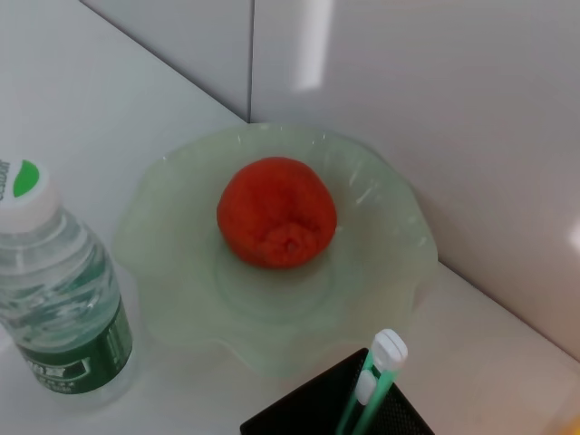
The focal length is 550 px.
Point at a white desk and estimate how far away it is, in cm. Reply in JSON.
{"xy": [62, 110], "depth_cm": 52.2}
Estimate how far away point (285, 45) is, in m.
0.461
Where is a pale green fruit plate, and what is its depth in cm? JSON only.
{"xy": [171, 298], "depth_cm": 39.8}
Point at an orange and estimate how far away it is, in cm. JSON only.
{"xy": [276, 212], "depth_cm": 39.2}
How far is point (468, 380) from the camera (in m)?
0.381
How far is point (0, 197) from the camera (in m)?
0.223
